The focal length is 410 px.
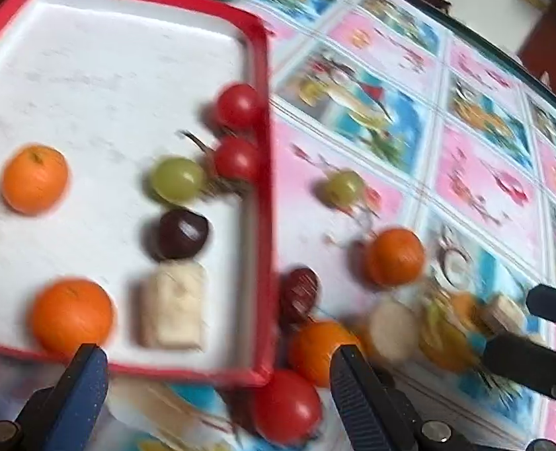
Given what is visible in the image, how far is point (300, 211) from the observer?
245 millimetres

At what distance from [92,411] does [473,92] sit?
0.517 m

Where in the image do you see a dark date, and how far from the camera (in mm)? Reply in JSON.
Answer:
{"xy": [298, 292], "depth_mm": 193}

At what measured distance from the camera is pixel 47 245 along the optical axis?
0.559 feet

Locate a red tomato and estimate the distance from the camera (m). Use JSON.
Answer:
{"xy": [287, 405], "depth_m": 0.151}

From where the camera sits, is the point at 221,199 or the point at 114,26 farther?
the point at 114,26

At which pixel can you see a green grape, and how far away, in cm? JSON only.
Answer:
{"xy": [343, 187], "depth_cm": 24.5}

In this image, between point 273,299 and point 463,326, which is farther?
point 463,326

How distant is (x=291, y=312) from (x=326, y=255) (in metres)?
0.053

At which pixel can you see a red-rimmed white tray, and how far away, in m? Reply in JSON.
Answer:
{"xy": [257, 193], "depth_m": 0.221}

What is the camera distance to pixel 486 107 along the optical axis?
1.453ft

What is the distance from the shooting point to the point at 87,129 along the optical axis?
0.216m

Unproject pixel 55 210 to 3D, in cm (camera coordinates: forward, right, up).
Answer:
(18.2, -11.0, 0.9)

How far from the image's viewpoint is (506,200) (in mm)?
336

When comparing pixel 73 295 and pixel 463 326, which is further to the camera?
pixel 463 326

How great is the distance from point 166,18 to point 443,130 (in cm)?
26.8

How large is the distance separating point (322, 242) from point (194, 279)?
0.096m

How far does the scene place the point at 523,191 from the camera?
358 mm

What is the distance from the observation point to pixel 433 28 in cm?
55.5

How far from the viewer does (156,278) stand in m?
0.159

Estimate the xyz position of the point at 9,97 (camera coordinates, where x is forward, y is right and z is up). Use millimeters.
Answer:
(207, -165, 84)
